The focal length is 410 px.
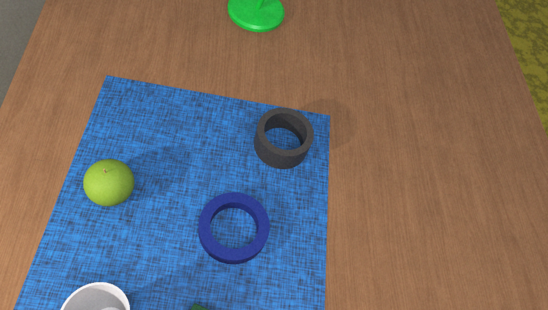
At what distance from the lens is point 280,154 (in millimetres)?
688

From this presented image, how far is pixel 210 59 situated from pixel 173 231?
365 millimetres

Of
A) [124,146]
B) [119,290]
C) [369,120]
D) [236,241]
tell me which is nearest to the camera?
[119,290]

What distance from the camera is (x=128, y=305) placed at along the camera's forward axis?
49.3 cm

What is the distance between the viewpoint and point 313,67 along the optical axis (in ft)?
2.83

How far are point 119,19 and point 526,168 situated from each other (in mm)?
885

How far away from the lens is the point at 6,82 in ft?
3.20

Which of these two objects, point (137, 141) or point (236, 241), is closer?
point (236, 241)

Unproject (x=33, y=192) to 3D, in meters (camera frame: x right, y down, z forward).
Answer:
(-0.374, 0.059, 0.634)

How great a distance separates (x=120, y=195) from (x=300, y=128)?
327 mm

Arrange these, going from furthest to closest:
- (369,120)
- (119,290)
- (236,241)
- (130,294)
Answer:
(369,120) > (236,241) > (130,294) > (119,290)

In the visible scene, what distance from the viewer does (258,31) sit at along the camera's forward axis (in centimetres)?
88.0

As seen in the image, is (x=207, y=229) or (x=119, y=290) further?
(x=207, y=229)

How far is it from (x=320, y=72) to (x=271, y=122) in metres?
0.19

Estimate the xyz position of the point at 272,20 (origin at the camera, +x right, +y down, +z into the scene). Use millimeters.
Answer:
(-4, -291, 886)

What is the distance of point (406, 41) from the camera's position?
954 mm

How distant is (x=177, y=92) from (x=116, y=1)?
268 millimetres

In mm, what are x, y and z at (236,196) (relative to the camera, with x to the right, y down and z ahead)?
(-61, 68, 662)

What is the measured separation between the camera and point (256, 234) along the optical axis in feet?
2.09

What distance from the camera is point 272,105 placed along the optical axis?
795 mm

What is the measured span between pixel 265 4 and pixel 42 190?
23.07 inches

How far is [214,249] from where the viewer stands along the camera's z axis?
0.61 m
